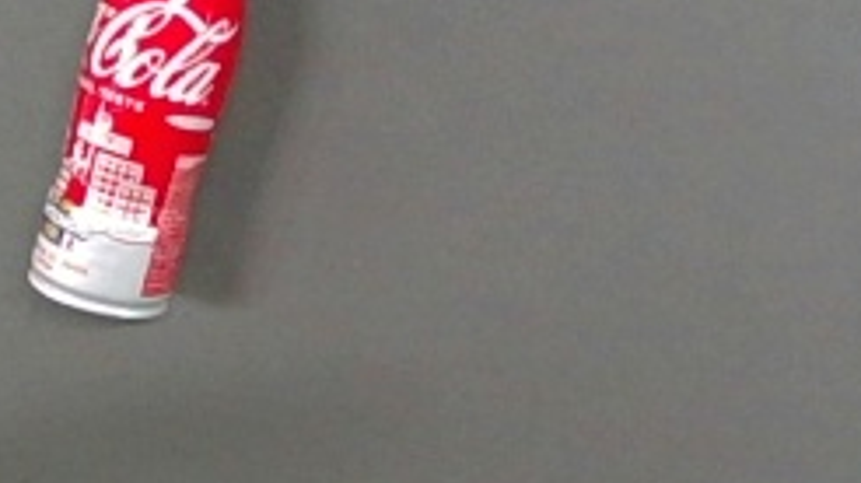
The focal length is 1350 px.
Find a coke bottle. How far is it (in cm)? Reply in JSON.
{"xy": [173, 8], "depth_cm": 46.6}
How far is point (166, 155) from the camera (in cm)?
48.0
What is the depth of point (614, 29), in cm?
51.3
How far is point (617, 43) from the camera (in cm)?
51.4
